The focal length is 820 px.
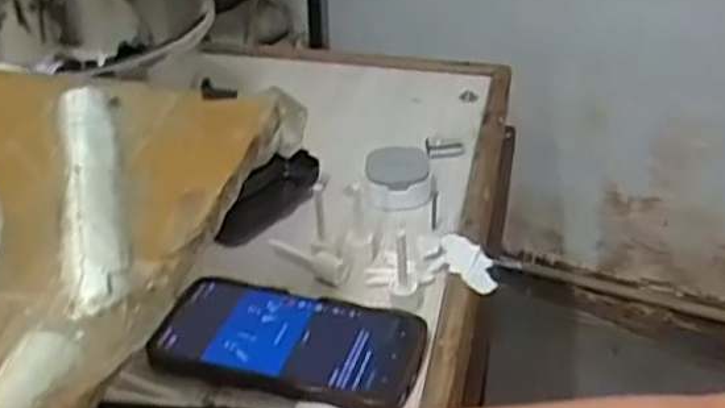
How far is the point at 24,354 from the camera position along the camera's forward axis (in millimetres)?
311

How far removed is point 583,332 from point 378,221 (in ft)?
3.59

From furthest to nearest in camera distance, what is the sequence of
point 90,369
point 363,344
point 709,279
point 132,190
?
point 709,279, point 363,344, point 132,190, point 90,369

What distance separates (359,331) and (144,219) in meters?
0.19

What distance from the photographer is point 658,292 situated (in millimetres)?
1546

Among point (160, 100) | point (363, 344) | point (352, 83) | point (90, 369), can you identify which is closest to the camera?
point (90, 369)

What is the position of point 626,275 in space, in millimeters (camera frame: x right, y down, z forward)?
(513, 140, 1577)

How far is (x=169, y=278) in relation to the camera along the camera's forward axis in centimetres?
35.8

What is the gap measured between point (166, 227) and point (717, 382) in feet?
4.71

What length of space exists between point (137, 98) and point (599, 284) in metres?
1.30

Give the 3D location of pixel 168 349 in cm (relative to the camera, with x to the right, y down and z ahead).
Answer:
(-12.2, 9.2, 52.9)

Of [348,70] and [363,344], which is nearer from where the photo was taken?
[363,344]

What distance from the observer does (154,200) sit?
0.40 m

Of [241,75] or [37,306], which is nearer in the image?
[37,306]

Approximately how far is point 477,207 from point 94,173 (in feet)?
1.09

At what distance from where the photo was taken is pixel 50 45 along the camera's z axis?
76.3cm

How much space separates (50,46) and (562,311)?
46.42 inches

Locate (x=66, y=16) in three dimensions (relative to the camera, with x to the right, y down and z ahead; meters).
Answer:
(-0.277, -0.176, 0.783)

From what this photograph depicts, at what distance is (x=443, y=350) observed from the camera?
518 millimetres

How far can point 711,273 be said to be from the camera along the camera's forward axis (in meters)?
1.46

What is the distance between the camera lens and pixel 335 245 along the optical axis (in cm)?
60.3

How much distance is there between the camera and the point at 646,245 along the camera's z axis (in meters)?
1.52

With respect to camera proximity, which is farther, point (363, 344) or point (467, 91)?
point (467, 91)
